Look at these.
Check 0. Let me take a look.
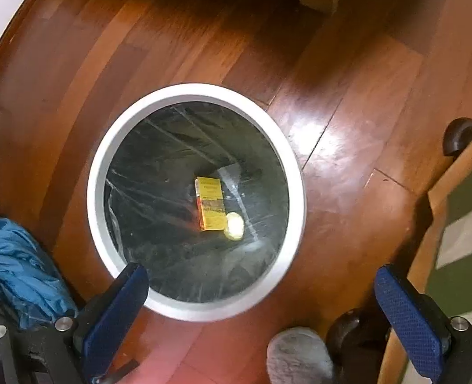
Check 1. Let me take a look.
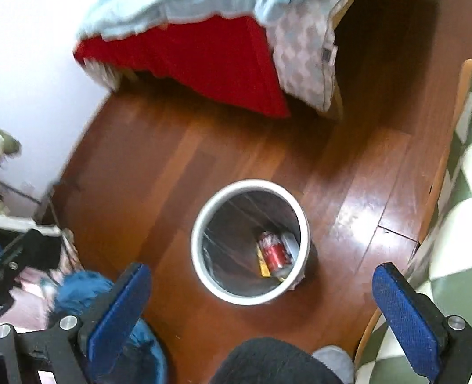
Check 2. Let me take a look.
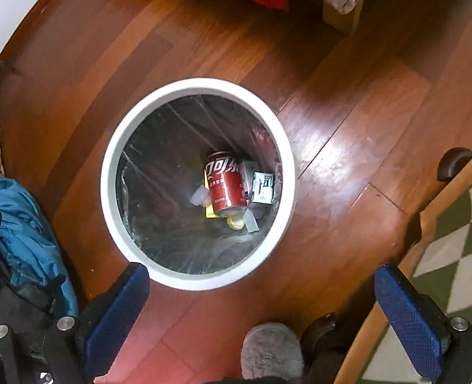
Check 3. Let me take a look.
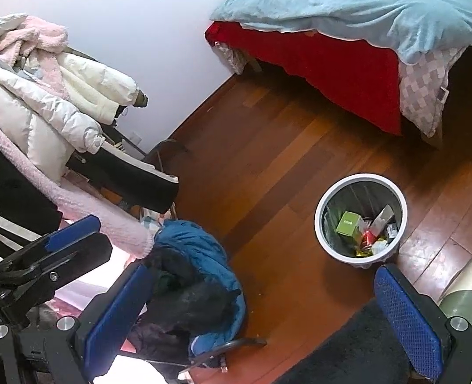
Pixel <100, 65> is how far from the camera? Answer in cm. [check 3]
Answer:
Somewhere near 94.2 cm.
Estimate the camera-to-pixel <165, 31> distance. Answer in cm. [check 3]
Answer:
Looks like 144.0 cm.
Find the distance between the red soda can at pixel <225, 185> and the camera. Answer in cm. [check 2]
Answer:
46.3 cm.
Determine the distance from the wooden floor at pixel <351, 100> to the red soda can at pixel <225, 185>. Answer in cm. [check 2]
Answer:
Approximately 31.3 cm.
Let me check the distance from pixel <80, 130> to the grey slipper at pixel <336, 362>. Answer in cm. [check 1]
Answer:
Approximately 175.0 cm.
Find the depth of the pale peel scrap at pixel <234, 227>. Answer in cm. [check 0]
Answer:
About 47.7 cm from the camera.
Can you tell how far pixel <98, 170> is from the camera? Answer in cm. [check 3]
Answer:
That's 85.8 cm.
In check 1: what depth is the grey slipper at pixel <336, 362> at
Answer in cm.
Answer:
It's about 49.4 cm away.
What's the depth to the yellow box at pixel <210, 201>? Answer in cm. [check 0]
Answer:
Approximately 47.3 cm.
